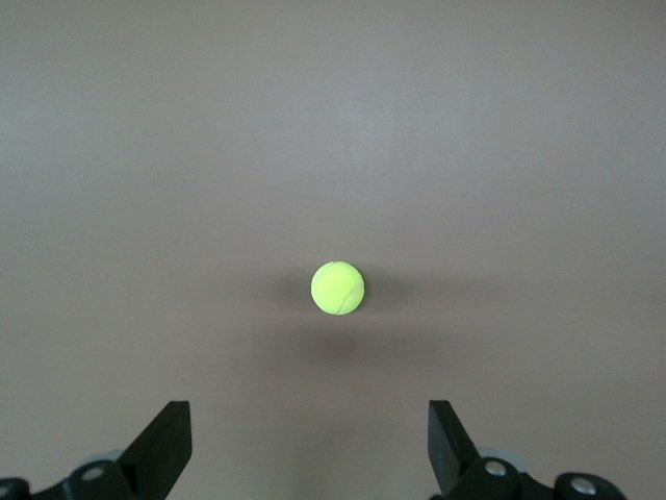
the tennis ball at column 338, row 291 L/R: right
end effector to the tennis ball at column 338, row 291 axial (cm): 32
